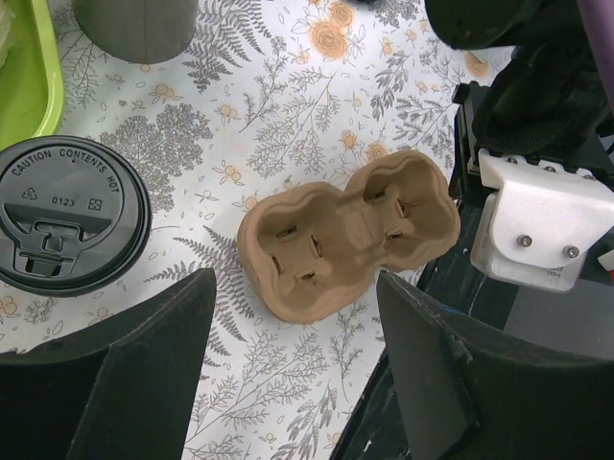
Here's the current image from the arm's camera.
Teleop check — nudging the hand 3.4 in forward, would it still be short of the black lid? -> No.
What lateral offset do the fingertips have to make up to be aligned with the black lid? No need to be exact. Answer in a sentence. -> Lining my fingers up with the black lid takes a sideways move of 5 in left.
Would the hand remain short of the brown pulp cup carrier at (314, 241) following a 2 in forward move along its axis? -> Yes.
